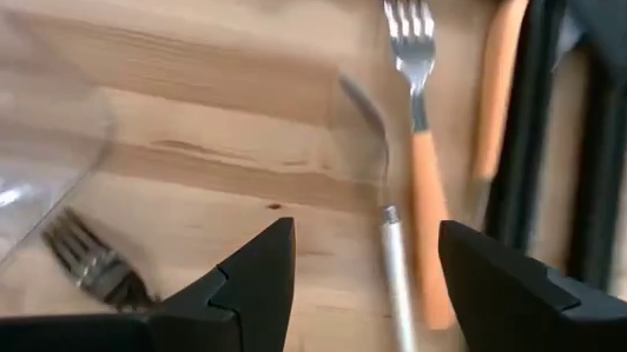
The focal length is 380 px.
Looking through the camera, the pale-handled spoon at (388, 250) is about 210 mm away.
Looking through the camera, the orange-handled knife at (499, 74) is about 207 mm away.
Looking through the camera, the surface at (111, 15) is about 205 mm away.
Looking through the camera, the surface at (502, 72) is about 206 mm away.
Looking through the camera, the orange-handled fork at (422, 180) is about 210 mm away.
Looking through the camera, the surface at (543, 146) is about 206 mm away.
